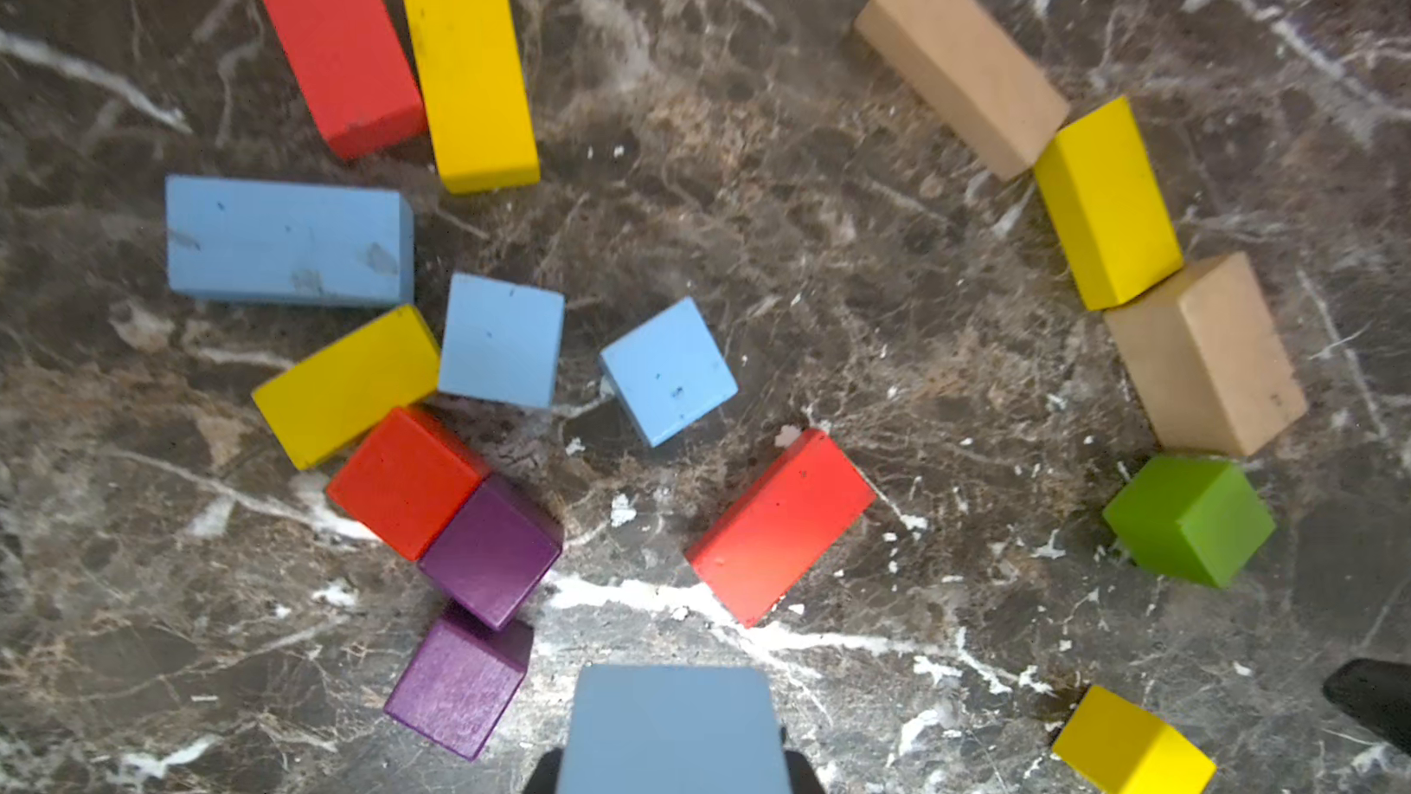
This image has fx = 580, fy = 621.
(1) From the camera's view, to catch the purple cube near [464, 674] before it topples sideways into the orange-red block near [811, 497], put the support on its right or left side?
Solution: right
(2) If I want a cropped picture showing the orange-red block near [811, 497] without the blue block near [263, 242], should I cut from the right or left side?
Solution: left
